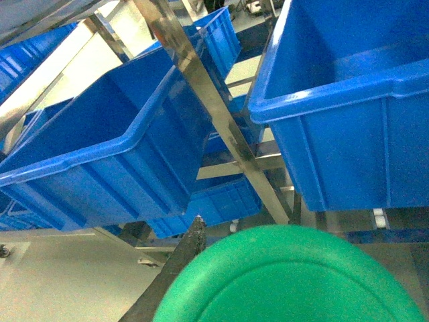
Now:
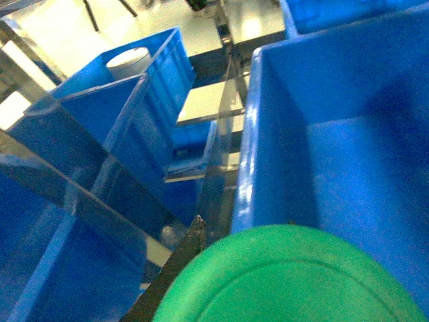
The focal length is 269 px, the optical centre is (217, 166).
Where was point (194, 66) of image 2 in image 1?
[240, 41]
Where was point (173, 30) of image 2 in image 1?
[223, 9]
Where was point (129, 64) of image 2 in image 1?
hidden
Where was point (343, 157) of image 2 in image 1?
[363, 73]
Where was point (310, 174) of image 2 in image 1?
hidden
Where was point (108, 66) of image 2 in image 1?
hidden
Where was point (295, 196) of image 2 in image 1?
hidden
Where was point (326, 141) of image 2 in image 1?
[350, 66]
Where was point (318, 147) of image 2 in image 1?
[342, 71]
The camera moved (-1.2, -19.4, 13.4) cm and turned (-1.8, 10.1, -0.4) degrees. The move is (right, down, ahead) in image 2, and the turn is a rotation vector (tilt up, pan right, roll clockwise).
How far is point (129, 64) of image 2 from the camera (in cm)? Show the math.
In image 1: hidden, so can't triangulate
Depth: about 84.7 cm
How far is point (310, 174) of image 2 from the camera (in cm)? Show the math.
In image 1: hidden, so can't triangulate
Depth: about 45.0 cm
